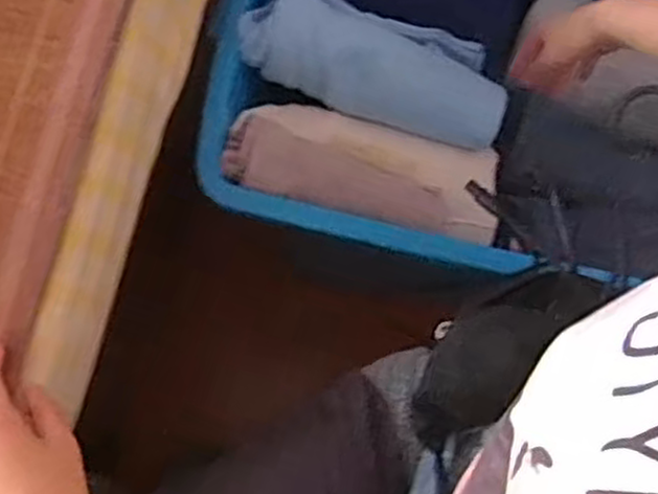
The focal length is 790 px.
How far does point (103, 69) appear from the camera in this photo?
22.58 inches

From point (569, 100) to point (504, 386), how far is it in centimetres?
45.4

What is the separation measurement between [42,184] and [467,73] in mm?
441

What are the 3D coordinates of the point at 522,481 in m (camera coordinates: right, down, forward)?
(0.082, 0.099, 0.335)

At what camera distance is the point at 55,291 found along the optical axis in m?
0.53

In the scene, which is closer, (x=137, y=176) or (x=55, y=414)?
(x=55, y=414)

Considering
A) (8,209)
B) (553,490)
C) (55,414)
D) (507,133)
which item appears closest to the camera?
(553,490)

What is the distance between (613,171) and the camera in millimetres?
845

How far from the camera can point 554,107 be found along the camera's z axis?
0.86m

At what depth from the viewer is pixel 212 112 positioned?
72.8 cm

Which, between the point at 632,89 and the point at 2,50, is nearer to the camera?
the point at 2,50

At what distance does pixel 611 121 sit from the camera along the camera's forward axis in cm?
86.0

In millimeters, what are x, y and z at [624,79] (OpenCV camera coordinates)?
(316, -180, 830)

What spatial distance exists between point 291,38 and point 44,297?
339mm

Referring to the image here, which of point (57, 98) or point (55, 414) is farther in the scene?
point (57, 98)

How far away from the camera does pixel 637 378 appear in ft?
0.97

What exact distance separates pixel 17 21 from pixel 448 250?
0.39 meters

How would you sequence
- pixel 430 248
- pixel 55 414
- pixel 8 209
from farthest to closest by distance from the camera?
pixel 430 248 > pixel 8 209 > pixel 55 414

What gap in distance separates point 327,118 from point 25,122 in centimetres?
30.6

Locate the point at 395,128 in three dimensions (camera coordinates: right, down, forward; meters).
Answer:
(0.068, -0.120, 0.789)

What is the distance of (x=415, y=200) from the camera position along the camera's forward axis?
0.74m

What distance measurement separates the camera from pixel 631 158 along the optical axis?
855mm

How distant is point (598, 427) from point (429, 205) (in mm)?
453
